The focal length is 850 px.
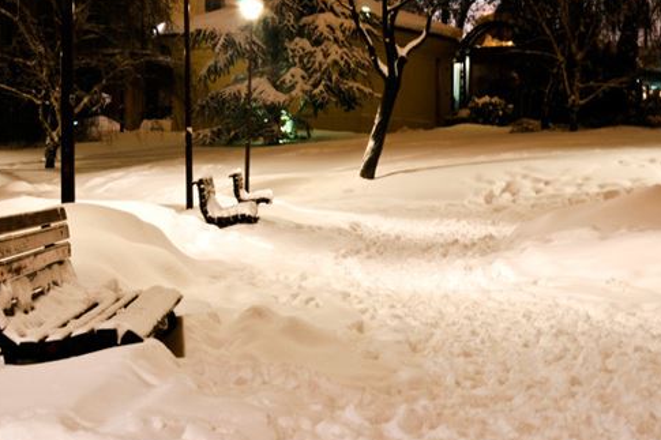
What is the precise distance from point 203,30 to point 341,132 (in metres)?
9.26

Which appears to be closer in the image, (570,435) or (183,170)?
(570,435)

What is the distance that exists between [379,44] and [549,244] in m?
28.9

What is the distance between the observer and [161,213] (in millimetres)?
12807

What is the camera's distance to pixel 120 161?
96.3 feet

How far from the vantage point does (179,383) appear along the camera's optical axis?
524cm

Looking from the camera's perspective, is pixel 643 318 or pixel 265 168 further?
pixel 265 168

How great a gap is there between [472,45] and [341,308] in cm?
3831

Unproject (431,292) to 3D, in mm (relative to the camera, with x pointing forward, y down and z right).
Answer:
(9068, 771, 1077)

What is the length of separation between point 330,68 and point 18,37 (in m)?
10.2

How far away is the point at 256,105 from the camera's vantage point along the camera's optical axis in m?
30.6

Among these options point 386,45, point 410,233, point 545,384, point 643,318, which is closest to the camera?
point 545,384

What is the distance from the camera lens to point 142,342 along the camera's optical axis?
18.6 ft

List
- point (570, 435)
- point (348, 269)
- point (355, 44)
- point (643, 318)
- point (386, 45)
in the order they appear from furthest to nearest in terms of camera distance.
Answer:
1. point (355, 44)
2. point (386, 45)
3. point (348, 269)
4. point (643, 318)
5. point (570, 435)

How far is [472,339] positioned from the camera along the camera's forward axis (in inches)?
274

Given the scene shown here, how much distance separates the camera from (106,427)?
455cm

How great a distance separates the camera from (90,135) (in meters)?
37.7

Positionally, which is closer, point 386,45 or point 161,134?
point 386,45

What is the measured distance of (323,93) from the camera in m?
29.5

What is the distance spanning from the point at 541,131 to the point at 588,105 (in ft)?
19.7

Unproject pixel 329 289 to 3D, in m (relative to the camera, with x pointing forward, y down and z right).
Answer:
(9.26, 0.75, -0.01)

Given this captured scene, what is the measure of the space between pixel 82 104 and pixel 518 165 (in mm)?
13035

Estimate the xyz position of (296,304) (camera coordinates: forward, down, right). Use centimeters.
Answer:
(849, 84, -34)
